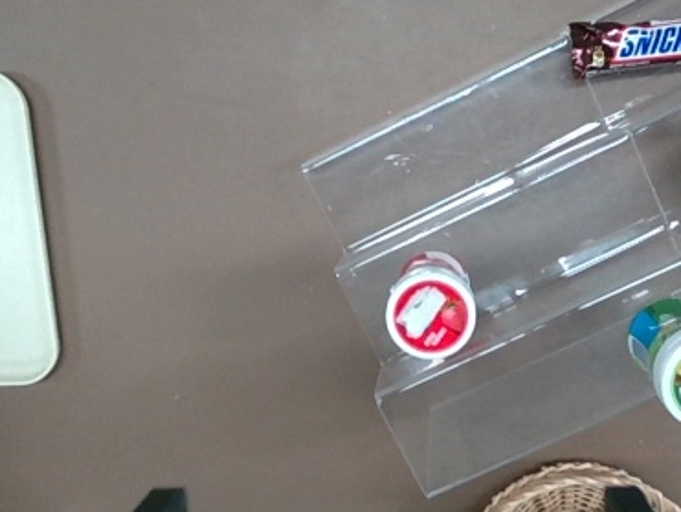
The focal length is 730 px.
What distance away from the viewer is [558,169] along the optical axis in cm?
53.9

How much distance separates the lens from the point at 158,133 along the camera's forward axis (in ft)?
1.92

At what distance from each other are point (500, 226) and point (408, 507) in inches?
9.84

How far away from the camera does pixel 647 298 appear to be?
0.45 m

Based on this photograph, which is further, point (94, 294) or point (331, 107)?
point (94, 294)

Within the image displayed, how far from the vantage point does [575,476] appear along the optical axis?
0.56 meters

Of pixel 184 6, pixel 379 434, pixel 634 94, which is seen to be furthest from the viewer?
pixel 379 434

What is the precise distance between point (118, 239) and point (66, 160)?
0.07 metres

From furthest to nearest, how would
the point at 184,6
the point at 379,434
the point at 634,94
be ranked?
the point at 379,434 > the point at 184,6 > the point at 634,94

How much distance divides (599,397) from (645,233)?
14.1 cm

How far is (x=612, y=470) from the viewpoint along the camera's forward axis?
0.57m

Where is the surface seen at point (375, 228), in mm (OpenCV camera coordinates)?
(28, -21, 569)

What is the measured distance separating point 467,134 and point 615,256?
5.87 inches

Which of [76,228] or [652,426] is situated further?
[76,228]

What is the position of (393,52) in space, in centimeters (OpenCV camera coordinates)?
(4.0, -15.3, 54.5)

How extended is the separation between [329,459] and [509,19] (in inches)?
14.98

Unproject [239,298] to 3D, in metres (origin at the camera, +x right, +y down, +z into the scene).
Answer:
(-0.079, 0.034, 0.600)

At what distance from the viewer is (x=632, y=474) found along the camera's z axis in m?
0.59

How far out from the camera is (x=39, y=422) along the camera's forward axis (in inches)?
25.54

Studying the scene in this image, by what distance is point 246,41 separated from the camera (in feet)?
1.84

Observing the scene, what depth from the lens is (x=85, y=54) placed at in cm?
58.2

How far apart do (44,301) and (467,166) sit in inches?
13.82
